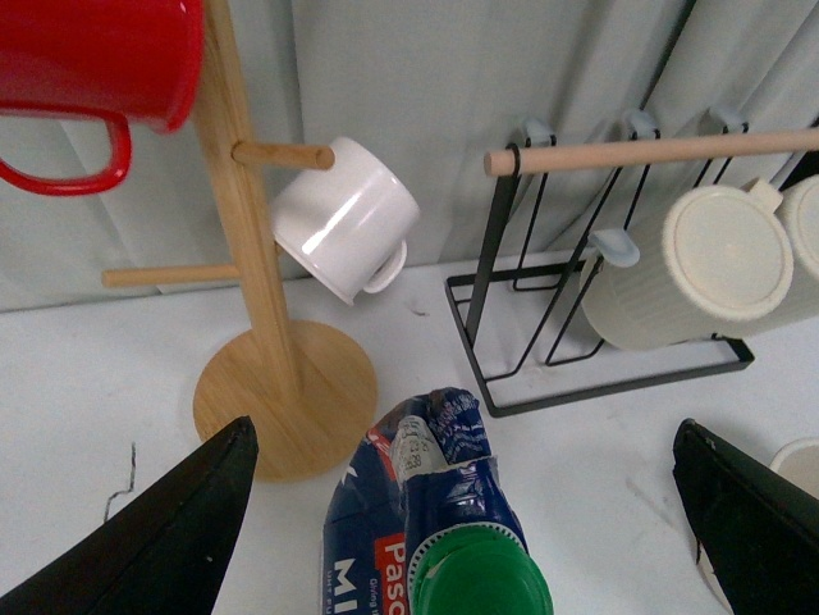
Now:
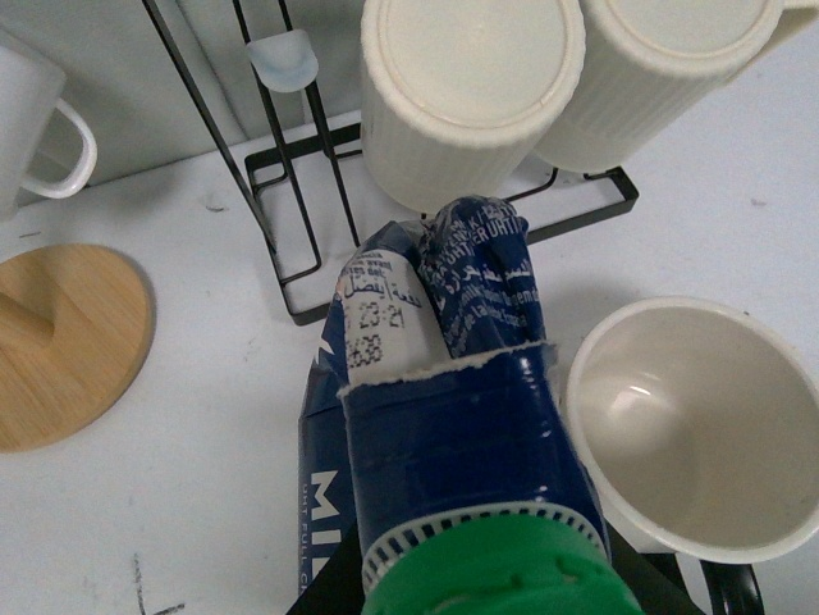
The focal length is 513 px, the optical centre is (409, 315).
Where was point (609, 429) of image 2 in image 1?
hidden
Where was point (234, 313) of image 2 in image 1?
hidden
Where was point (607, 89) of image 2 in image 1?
[792, 291]
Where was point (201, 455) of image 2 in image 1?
hidden
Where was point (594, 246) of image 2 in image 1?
[719, 392]
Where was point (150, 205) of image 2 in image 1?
[366, 301]
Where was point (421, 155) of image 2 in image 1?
[677, 316]
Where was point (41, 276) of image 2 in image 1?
[291, 343]
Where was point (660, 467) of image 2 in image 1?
hidden
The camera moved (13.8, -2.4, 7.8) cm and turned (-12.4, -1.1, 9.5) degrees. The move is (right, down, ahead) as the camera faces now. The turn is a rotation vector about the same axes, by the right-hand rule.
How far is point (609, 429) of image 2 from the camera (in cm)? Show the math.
Same point in image 1: hidden, so can't triangulate
Estimated depth ≈ 26.1 cm
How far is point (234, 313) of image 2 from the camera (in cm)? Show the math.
Same point in image 1: hidden, so can't triangulate
Estimated depth ≈ 30.4 cm
